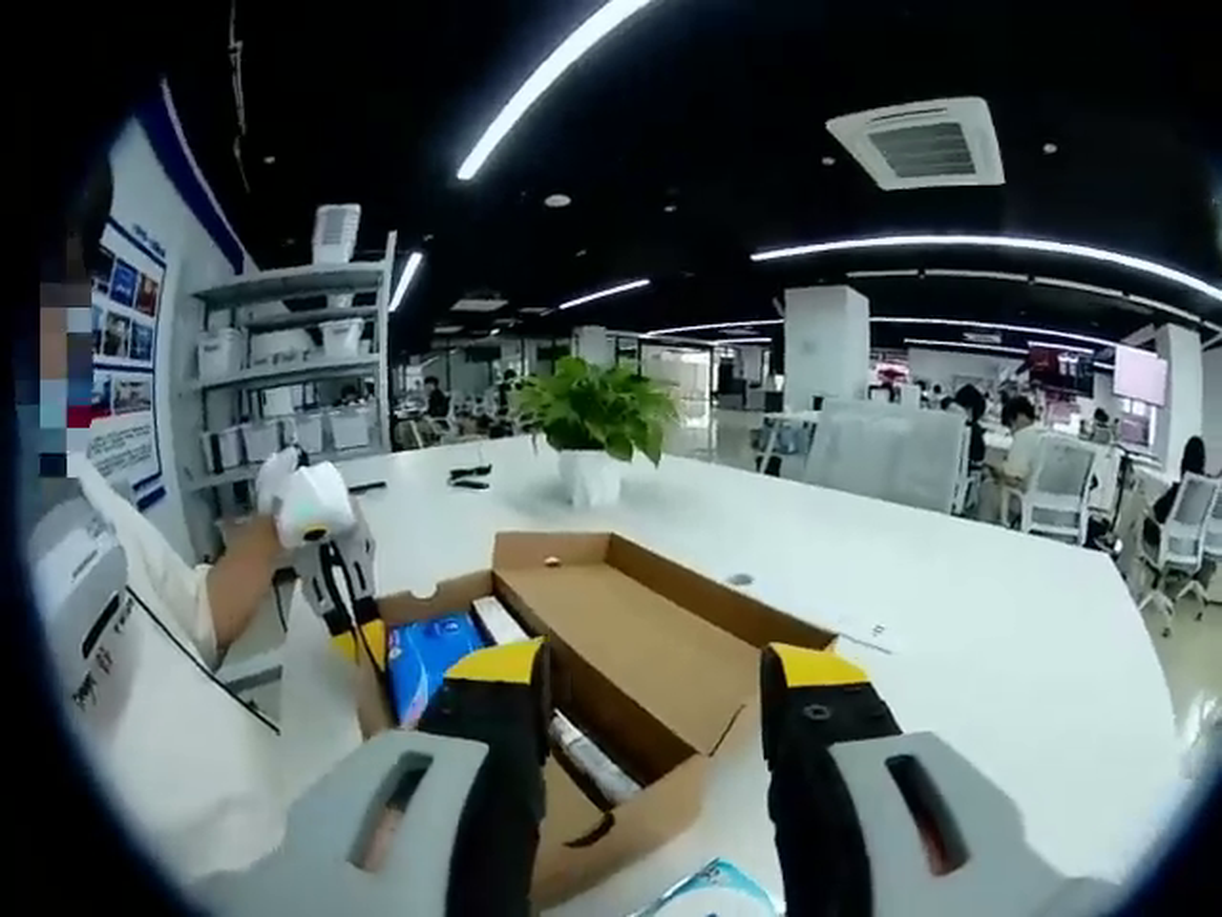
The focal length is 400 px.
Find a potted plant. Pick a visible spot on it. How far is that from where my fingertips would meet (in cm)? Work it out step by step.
Where the fingertips would meet: at (676, 629), depth: about 12.8 cm
Potted plant: at (600, 415), depth: about 82.5 cm
Ahead = object depth - fingertip depth = 82.5 - 12.8 = 69.7 cm
Right of the fingertips: about -10.0 cm
Down from the fingertips: about -15.9 cm
Distance = sqrt(ahead^2 + right^2 + down^2) = sqrt(69.7^2 + (-10.0)^2 + (-15.9)^2) = 72.2 cm
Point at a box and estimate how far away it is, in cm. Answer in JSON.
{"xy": [655, 644], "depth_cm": 30.2}
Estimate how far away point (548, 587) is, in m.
0.376
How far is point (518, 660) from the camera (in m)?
0.091
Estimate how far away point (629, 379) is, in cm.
84.2
